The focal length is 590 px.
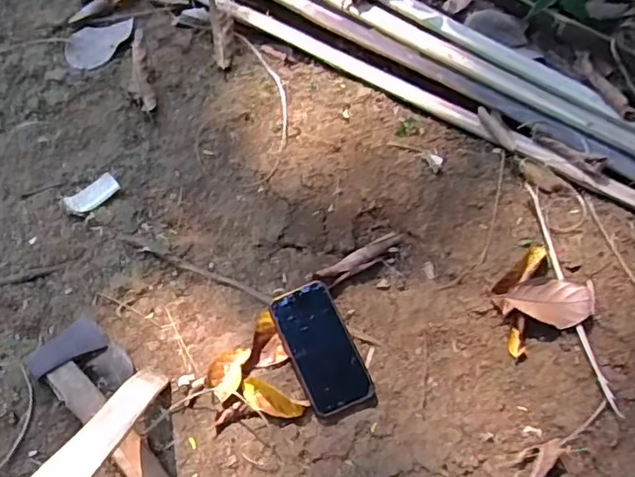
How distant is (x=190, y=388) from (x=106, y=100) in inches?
16.92

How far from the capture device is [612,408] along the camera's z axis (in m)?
0.68

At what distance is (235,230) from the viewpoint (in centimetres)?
75.0

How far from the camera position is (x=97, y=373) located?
0.64 metres

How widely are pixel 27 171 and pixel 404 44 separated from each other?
561 mm

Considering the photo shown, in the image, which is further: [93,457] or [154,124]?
[154,124]

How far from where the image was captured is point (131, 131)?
0.80 meters

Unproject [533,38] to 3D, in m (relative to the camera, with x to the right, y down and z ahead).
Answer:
(0.322, -0.299, 0.967)

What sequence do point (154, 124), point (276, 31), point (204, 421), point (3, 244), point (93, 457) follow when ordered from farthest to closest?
point (276, 31), point (154, 124), point (3, 244), point (204, 421), point (93, 457)

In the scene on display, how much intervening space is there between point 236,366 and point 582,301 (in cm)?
41.5

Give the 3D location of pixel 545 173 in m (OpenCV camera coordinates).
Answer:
(0.293, -0.082, 0.816)

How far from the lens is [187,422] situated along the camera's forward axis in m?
0.64

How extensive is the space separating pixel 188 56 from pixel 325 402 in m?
0.54

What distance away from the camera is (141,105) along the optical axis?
31.81 inches

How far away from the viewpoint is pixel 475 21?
958 mm

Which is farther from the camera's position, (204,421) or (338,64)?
(338,64)

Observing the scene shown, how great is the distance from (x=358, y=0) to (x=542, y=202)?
15.91 inches

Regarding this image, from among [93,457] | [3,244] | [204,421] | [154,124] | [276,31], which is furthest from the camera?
[276,31]

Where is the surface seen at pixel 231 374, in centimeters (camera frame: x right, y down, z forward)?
(-9.9, 15.5, 65.3)

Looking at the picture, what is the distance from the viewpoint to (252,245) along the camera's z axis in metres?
0.74

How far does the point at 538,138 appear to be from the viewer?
0.84m

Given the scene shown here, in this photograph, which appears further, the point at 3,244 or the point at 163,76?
the point at 163,76

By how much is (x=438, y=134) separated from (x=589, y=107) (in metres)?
0.21
